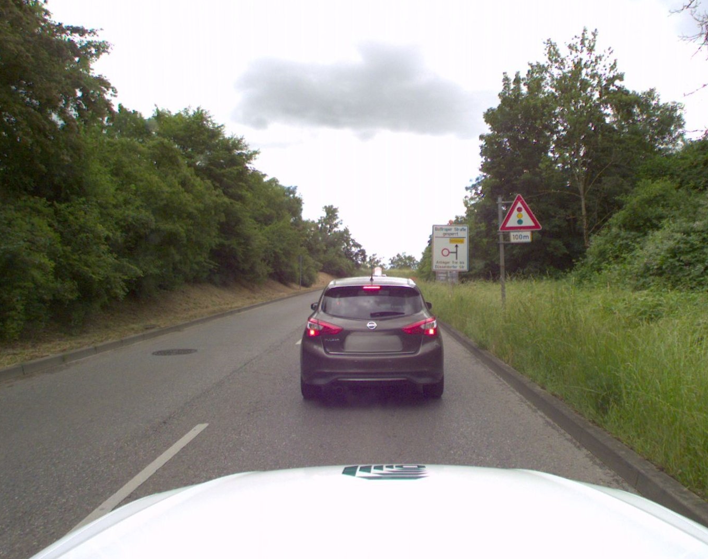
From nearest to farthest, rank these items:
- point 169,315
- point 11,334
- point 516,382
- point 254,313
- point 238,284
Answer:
point 516,382
point 11,334
point 169,315
point 254,313
point 238,284

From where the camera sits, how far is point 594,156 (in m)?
29.3

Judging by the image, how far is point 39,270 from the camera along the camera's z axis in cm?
1078

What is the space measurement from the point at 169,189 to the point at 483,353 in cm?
1101

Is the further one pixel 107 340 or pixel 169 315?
pixel 169 315

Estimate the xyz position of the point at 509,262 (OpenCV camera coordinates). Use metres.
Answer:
(11.02, -1.21, 35.36)

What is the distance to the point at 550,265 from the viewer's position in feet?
94.4

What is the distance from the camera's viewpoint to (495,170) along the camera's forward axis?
2933 cm

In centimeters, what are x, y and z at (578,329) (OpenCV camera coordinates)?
(262, 58, 583)

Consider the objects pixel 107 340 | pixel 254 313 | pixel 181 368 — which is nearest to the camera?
pixel 181 368

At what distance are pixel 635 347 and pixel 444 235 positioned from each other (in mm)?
17171

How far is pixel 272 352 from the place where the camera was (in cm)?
1018

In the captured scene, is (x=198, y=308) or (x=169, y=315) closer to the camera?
(x=169, y=315)

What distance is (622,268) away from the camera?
1653 centimetres

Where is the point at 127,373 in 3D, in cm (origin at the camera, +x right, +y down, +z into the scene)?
(-352, 145, 816)

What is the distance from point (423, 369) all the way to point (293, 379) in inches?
93.1

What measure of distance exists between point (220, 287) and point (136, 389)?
2020 cm

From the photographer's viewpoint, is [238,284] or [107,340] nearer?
[107,340]

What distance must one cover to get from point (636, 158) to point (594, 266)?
49.4 ft

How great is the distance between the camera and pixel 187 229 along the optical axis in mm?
16536

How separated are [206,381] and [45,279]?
17.3ft

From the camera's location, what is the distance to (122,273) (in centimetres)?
1306

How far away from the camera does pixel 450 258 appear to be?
2207cm
